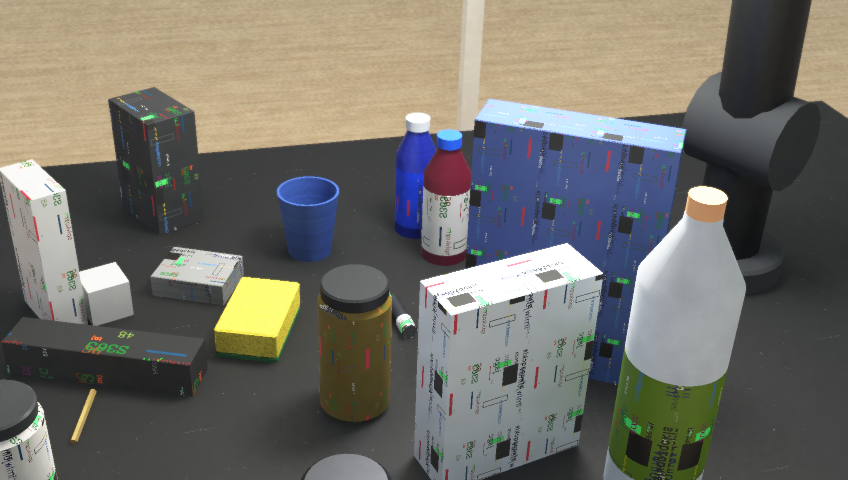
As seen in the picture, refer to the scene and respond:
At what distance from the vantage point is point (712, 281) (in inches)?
31.68

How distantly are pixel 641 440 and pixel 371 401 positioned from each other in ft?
0.888

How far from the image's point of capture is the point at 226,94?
3.395 meters

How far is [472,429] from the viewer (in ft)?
3.019

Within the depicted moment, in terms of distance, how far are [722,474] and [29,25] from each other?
141.04 inches

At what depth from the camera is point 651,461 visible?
89.3 cm

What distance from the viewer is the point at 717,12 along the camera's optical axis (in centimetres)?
429.9

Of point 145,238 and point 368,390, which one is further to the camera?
point 145,238

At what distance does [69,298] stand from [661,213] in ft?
2.094

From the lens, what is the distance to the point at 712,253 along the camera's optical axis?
804 mm

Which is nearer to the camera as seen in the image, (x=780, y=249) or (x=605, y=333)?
(x=605, y=333)

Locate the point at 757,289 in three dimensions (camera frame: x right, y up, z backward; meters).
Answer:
(0.406, -0.060, -1.242)

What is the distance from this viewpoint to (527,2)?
14.215 ft

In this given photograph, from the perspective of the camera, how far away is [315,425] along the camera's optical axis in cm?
101.9

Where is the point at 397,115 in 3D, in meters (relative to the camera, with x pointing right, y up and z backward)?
(-0.086, 0.402, -3.294)

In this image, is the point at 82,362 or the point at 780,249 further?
the point at 780,249

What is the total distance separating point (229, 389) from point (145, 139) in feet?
1.206

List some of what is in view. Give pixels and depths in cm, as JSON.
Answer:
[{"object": "bottle", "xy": [677, 348], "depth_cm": 82.8}]
